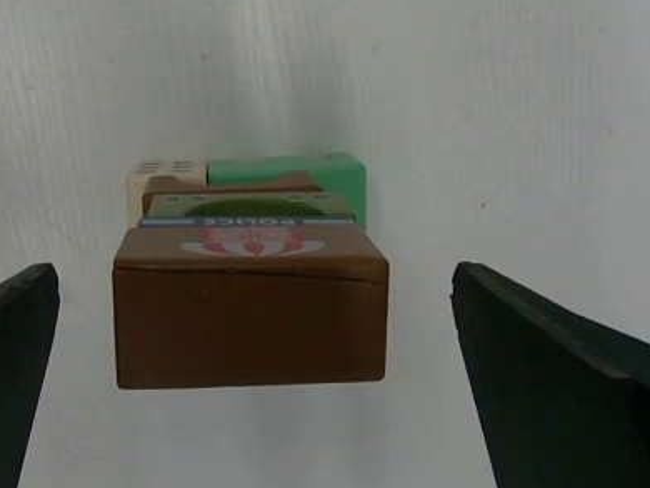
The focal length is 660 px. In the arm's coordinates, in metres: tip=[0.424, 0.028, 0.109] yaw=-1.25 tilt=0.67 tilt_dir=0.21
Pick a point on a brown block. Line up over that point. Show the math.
Brown block: pixel (252, 320)
Going straight down, the gripper lands at: (258, 259)
Gap right in the picture ~ -0.003 m
Gap up in the picture ~ -0.008 m
Picture right, in the arm's axes = (cos(yaw), sin(yaw)) = (cos(-1.25), sin(-1.25)) = (0.315, -0.949)
Picture up, in the arm's axes = (-sin(yaw), cos(yaw)) = (0.949, 0.315)
Move = gap right * picture right + gap up * picture up = -0.003 * (0.315, -0.949) + (-0.008) * (0.949, 0.315) = (-0.009, 0.000) m
Target = tip + move = (0.424, 0.028) + (-0.009, 0.000) = (0.415, 0.028) m
Length of the move = sqrt((-0.009)**2 + 0.000**2) = 0.009 m
Lined up before moving (within 0.02 m)? 0.009 < 0.02, so yes
